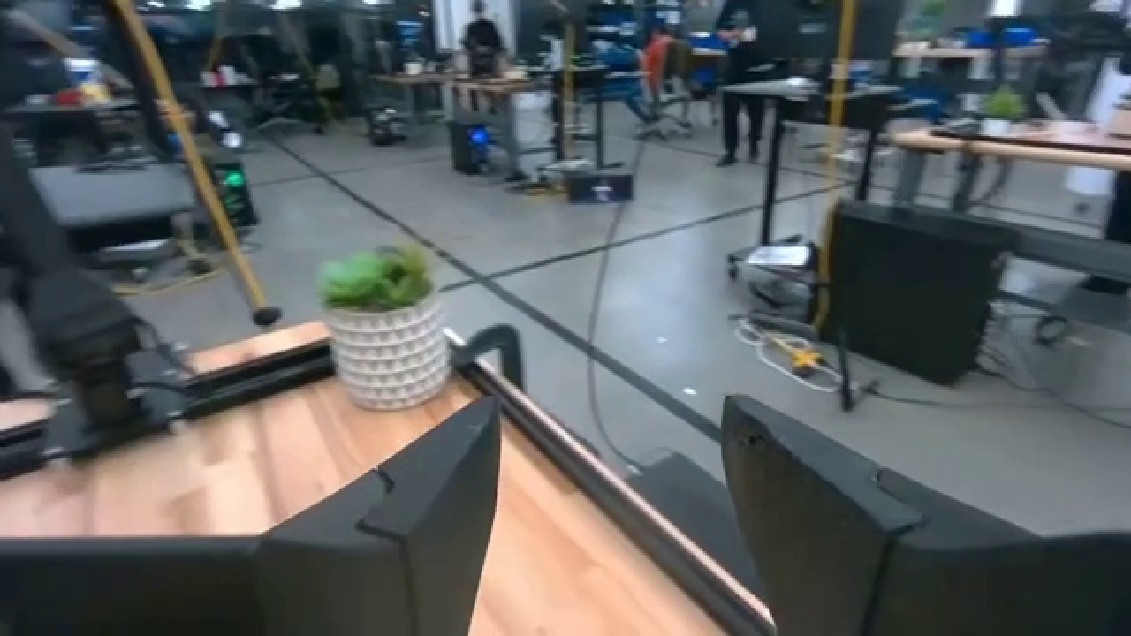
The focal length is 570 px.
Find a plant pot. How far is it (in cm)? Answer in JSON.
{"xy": [391, 343], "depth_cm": 63.0}
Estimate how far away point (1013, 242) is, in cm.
193.5
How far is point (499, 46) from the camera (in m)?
5.52
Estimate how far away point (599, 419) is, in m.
2.07
